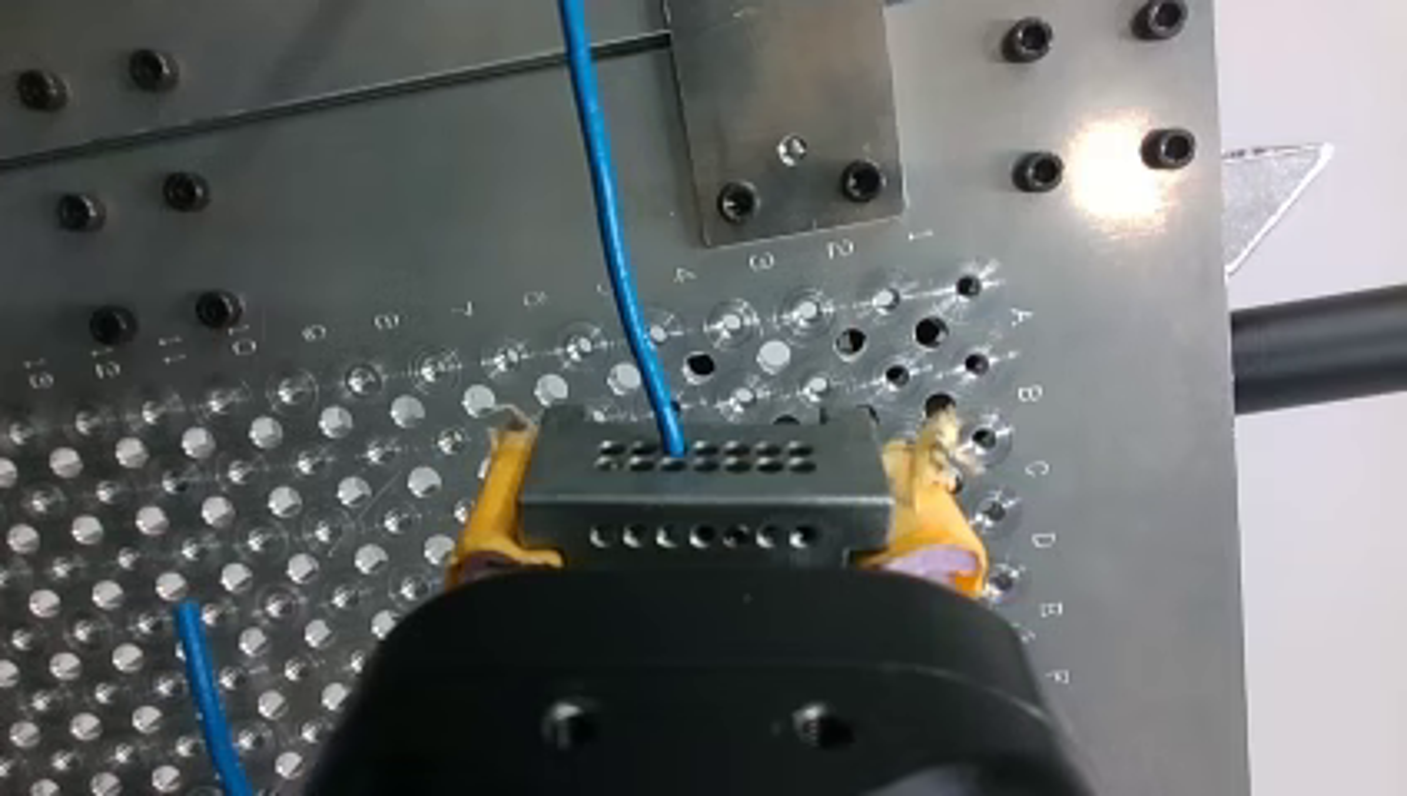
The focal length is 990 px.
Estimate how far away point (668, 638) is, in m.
0.080
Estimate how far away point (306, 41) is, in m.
0.249
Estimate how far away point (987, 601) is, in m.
0.270
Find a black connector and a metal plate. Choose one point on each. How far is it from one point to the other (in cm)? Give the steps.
Black connector: at (691, 469), depth: about 11.8 cm
Metal plate: at (781, 114), depth: about 24.1 cm
Gap in the image plane: about 8.2 cm
Depth gap = 24.1 - 11.8 = 12.3 cm
Total distance = sqrt(gap in the image plane^2 + depth gap^2) = sqrt(8.2^2 + 12.3^2) = 14.8 cm
